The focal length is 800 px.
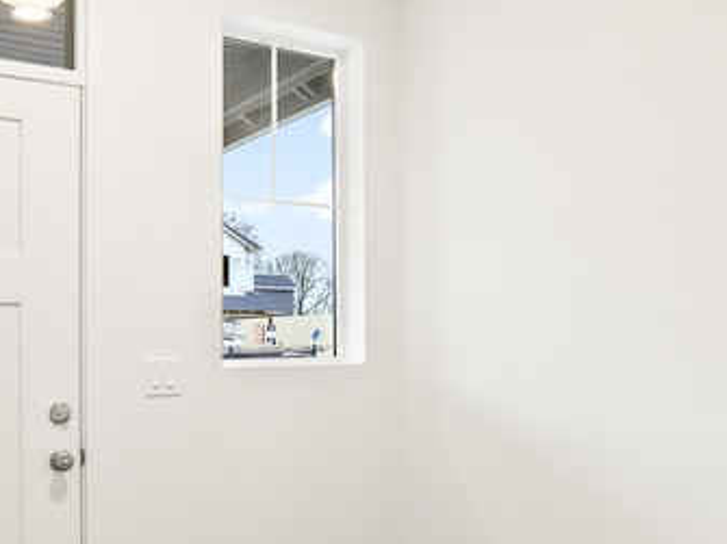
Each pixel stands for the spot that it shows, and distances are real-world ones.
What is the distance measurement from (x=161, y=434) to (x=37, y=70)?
3.89 ft

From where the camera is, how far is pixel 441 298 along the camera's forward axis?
297cm

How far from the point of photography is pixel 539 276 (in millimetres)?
2618

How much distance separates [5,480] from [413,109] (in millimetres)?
1971

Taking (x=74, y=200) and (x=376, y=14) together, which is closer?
(x=74, y=200)

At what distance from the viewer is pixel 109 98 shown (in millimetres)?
2465

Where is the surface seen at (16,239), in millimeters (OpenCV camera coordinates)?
(-1029, -98, 2277)

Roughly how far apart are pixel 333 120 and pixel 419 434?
1256 mm

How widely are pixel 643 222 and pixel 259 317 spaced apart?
4.29ft

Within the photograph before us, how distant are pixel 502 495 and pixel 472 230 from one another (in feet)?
2.99

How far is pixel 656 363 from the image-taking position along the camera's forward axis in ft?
7.44

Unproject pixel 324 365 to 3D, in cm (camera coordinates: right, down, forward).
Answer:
(-15, 34, 290)

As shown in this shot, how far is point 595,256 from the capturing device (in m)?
2.45

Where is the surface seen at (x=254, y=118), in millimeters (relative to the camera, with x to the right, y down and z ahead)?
(-401, -559, 2926)

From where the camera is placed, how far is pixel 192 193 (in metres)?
2.62

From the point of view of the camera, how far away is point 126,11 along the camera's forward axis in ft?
8.26

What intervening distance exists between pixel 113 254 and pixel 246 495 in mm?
931

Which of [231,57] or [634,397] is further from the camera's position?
[231,57]

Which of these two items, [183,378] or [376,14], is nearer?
[183,378]

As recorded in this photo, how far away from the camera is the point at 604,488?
2372mm

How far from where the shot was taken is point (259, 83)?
2.95 meters
